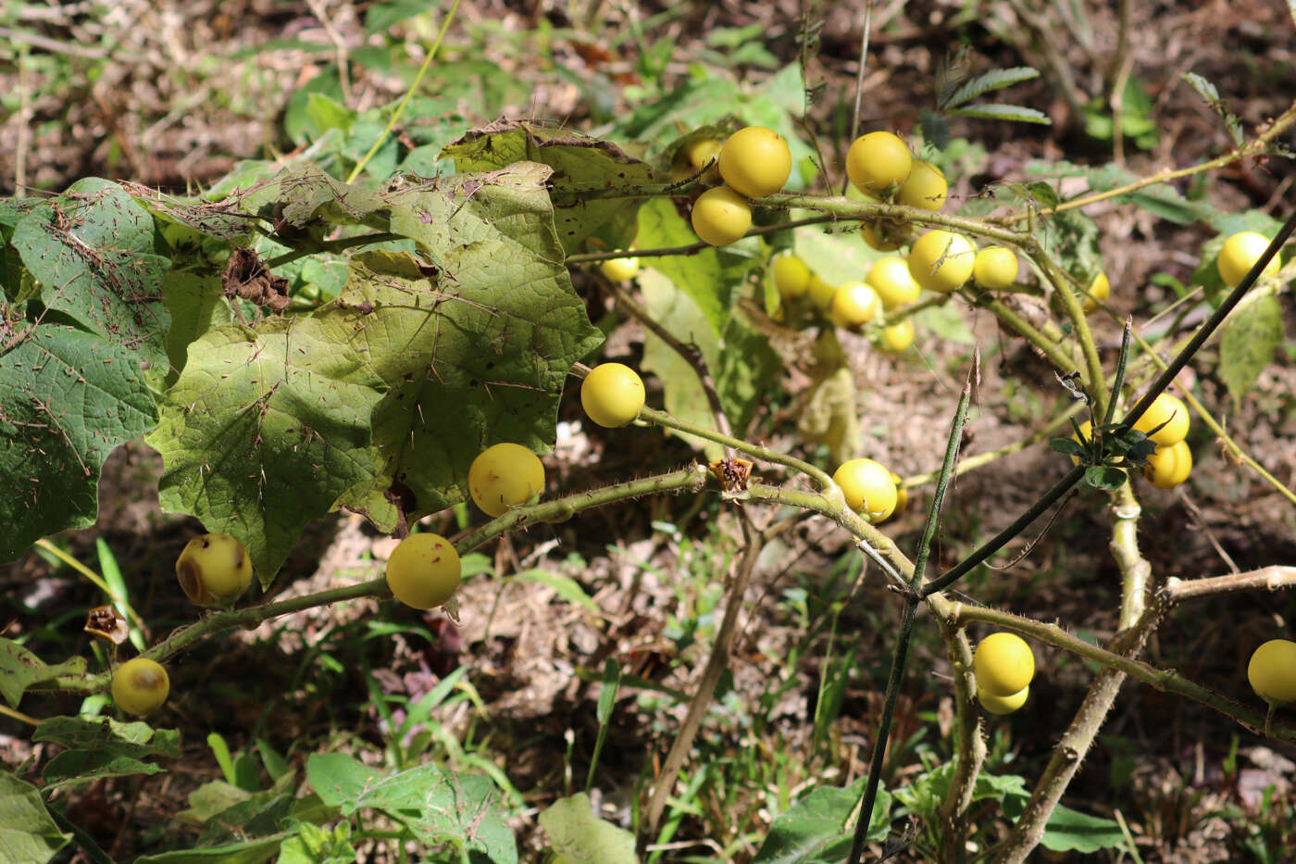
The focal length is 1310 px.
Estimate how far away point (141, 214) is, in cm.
44.2
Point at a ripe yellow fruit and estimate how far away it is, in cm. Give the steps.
Position in the image: (424, 571)
Opposite edges: (399, 599), (447, 540)
Size in pixels = √((447 − 399)² + (599 − 540)²) = 76 px
Physical size ≈ 2.5 cm
Distance = focal length × physical size ÷ size in pixels = 1310 × 2.5 ÷ 76 = 43.1 cm
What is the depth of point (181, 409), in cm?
42.5
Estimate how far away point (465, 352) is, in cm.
44.9
